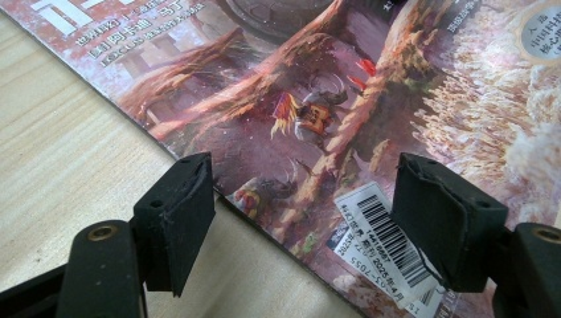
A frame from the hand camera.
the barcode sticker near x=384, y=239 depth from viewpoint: 11.2 cm
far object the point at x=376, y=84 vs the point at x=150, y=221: The point at x=376, y=84
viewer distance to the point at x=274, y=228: 10.9 cm
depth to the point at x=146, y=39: 14.9 cm
